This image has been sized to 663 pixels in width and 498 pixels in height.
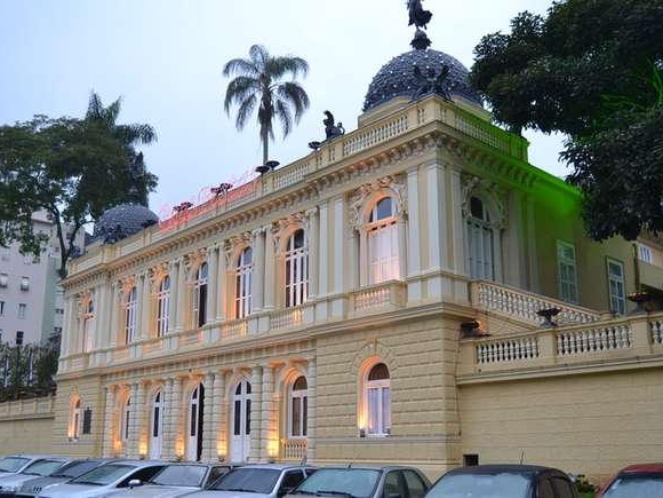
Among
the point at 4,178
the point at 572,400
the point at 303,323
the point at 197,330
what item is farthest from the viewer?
the point at 4,178

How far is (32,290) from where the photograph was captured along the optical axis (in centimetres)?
7642

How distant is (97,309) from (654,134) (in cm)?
2653

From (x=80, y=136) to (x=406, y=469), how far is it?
126 ft

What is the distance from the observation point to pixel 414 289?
21.5m

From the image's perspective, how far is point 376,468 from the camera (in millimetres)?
12072

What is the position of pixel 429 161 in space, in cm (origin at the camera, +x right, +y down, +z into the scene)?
(263, -234, 2198)

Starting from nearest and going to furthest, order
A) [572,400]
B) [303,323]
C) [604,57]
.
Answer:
1. [572,400]
2. [604,57]
3. [303,323]

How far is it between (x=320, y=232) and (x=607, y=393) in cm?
1064

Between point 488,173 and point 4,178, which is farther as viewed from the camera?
point 4,178

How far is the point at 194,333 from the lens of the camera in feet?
98.4

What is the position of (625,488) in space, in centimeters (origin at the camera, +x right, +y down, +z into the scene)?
(329, 267, 913)

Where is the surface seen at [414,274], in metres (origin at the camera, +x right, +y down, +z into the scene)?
(2.19, 0.67, 21.60)

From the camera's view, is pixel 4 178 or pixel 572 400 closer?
pixel 572 400

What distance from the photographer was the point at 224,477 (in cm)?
1350

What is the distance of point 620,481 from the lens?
30.4ft

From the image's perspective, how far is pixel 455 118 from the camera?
22.8 metres

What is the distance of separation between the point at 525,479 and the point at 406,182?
1362cm

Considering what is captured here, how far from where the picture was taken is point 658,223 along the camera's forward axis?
19.4m

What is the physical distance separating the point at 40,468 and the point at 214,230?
1293 centimetres

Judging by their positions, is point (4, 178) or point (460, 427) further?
point (4, 178)

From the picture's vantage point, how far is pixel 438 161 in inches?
858

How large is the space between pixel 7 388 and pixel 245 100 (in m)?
25.7
